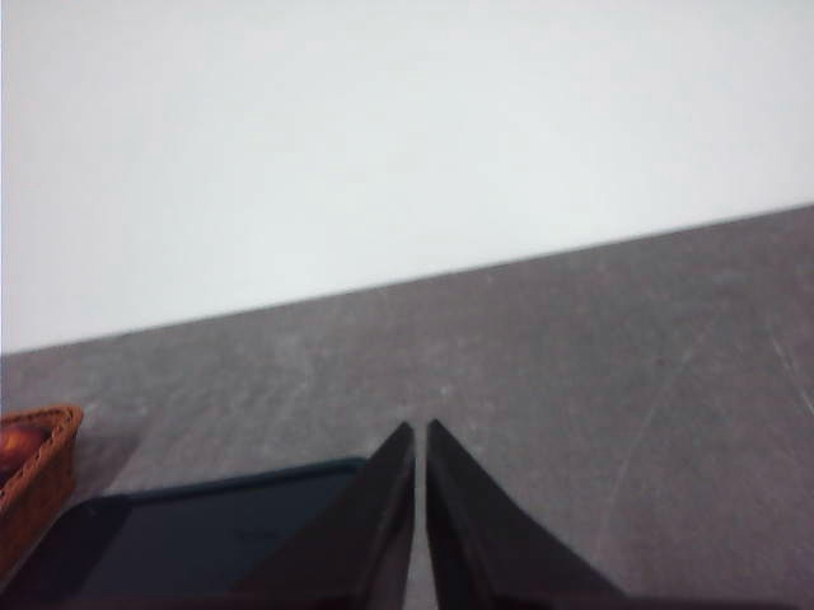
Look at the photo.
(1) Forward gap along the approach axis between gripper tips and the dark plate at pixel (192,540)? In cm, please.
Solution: 22.5 cm
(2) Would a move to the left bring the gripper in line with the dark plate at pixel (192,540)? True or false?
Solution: true
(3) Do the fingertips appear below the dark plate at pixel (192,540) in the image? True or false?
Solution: false
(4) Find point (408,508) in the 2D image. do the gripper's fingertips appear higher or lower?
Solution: higher
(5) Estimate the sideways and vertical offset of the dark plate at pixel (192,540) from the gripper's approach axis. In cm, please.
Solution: 16.4 cm left / 24.1 cm down
